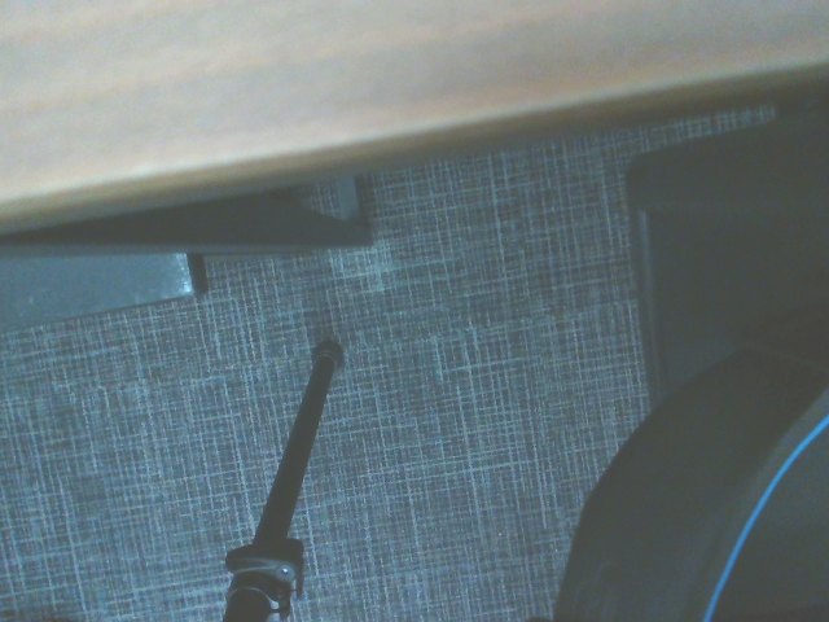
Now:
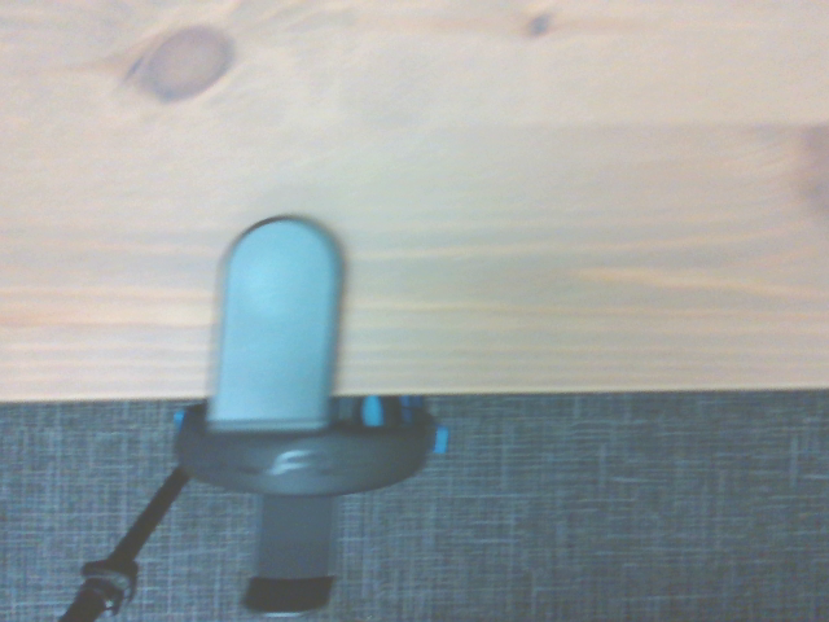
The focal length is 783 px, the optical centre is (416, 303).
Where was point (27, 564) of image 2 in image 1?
[141, 543]
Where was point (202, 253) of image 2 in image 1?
out of view
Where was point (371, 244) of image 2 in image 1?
out of view
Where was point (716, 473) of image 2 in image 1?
out of view
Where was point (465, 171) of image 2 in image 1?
out of view
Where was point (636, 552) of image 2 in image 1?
out of view
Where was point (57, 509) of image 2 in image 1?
[162, 476]
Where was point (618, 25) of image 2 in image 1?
out of view
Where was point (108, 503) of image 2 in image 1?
[219, 460]
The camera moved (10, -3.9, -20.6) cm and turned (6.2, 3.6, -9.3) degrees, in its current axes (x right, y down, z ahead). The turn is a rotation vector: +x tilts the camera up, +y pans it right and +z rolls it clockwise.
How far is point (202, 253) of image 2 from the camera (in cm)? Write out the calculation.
Same point in image 1: out of view, so can't triangulate
Depth ≈ 27.3 cm
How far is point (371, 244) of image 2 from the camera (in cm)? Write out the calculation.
Same point in image 1: out of view, so can't triangulate
Depth ≈ 27.4 cm
